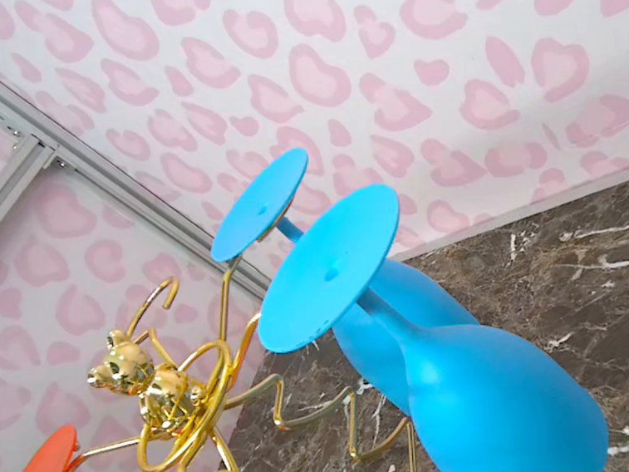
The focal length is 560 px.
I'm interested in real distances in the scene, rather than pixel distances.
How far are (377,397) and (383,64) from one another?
1.152 ft

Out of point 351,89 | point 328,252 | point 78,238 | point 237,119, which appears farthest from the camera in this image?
point 78,238

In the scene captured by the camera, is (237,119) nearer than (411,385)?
No

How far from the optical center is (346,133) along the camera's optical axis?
712 millimetres

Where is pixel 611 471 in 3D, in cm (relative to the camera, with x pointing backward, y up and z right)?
(-37.4, -16.9, 22.7)

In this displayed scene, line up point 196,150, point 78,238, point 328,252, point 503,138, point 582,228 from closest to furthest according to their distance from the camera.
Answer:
point 328,252
point 582,228
point 503,138
point 196,150
point 78,238

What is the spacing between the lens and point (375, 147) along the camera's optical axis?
2.327ft

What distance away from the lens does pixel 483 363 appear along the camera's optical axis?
0.237 metres

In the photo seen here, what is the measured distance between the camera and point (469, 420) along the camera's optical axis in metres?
0.234

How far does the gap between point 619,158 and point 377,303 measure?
0.464 meters

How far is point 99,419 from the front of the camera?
33.82 inches

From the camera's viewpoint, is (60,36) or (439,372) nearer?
(439,372)

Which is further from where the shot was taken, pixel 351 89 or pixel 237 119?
pixel 237 119

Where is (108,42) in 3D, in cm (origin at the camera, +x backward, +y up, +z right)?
(-76.0, 20.0, -21.9)

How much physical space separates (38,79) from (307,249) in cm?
71.4

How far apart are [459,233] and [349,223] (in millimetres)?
519

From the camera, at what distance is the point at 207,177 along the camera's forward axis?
88.0 centimetres

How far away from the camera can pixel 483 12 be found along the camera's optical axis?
20.83 inches

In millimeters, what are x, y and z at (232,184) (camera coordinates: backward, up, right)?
(-872, 63, -105)

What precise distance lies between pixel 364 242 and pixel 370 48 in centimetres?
44.4

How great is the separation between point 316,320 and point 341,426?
512 mm

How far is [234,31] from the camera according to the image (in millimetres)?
673

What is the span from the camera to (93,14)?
0.737 metres
